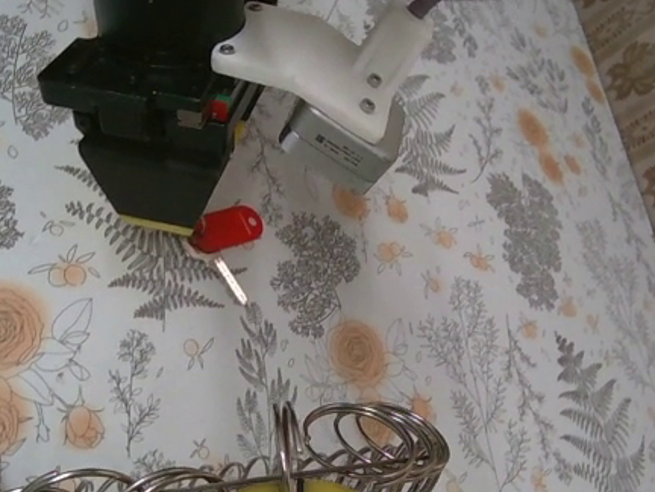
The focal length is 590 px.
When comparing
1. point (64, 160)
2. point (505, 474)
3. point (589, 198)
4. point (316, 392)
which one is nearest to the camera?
point (64, 160)

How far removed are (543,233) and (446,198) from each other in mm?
108

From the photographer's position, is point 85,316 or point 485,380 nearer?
point 85,316

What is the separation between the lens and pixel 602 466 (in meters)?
0.430

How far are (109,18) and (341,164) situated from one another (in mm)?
98

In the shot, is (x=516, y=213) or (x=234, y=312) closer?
(x=234, y=312)

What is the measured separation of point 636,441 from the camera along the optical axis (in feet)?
1.520

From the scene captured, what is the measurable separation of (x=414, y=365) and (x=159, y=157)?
21.4 centimetres

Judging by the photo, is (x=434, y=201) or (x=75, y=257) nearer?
(x=75, y=257)

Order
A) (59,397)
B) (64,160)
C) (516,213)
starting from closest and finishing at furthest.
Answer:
(59,397)
(64,160)
(516,213)

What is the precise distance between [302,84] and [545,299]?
32.9 centimetres

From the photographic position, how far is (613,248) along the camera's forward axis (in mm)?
564

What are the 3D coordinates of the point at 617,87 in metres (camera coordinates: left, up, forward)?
(-0.339, 0.184, 0.729)

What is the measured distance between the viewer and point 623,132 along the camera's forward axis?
71.3 cm

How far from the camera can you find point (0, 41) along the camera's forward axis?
30.6cm

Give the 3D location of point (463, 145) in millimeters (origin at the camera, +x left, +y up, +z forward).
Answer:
(-110, 81, 499)

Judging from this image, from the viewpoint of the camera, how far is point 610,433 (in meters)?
0.450

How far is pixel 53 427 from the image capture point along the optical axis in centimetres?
24.2

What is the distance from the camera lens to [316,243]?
1.206 feet

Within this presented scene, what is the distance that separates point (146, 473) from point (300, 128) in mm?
165

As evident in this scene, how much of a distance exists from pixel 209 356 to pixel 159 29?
0.524ft

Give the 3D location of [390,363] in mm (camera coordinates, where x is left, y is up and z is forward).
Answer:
(-38, -72, 361)

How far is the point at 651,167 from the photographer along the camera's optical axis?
2.228 feet
